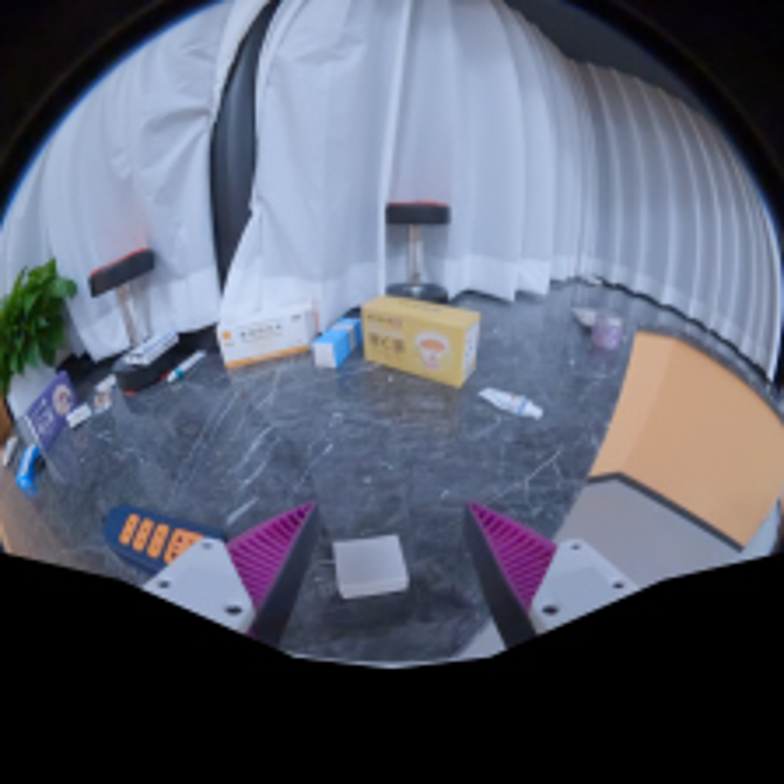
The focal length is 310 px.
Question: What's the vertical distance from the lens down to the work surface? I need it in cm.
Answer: ~24.8 centimetres

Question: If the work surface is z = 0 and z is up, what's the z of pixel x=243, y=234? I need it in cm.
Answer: ~23.3 centimetres

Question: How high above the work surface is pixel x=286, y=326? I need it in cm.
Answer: ~5.4 centimetres

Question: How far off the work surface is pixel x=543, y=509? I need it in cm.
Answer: ~0.0 centimetres

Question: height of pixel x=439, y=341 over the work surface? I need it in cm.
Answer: ~6.7 centimetres

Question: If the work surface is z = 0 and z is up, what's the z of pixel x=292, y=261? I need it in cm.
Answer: ~16.3 centimetres

